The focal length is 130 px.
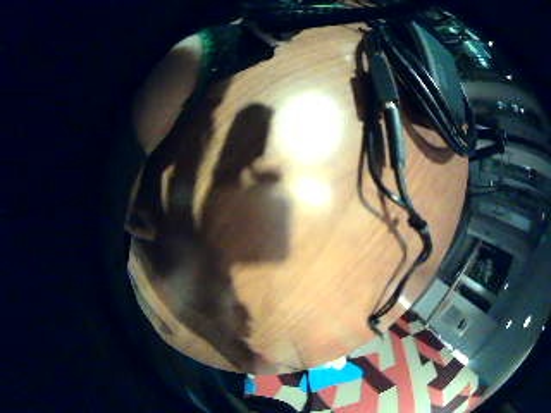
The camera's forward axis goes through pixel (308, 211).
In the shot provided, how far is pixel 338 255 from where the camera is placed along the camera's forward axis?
0.078 m

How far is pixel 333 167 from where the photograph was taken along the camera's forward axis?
64 millimetres

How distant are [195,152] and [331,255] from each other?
0.094 metres

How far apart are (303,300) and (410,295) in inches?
6.44

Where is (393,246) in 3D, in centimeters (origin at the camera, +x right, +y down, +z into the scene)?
(6.7, 2.8, 8.9)

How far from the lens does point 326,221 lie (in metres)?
0.070

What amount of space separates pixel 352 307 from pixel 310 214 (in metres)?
0.102

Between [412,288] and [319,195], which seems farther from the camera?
[412,288]

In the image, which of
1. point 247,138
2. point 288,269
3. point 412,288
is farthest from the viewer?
point 412,288

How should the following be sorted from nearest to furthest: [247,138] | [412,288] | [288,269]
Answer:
[247,138], [288,269], [412,288]

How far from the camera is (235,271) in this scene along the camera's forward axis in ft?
0.212

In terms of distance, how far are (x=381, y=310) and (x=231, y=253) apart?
157 mm

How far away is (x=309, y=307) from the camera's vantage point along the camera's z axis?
0.085 m

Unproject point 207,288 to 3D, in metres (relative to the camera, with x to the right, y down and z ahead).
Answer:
(-0.066, 0.051, 0.063)

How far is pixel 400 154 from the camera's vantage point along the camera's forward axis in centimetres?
5.1

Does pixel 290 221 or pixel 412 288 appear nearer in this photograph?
pixel 290 221

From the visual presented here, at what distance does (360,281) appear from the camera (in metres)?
0.091

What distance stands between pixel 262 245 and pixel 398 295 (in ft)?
0.439

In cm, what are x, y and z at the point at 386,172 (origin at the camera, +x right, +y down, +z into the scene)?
(4.9, -2.4, 7.1)

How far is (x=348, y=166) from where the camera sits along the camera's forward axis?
0.216 ft

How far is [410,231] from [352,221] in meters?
0.064

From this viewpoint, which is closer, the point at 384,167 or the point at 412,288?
the point at 384,167

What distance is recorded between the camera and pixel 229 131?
0.049 meters
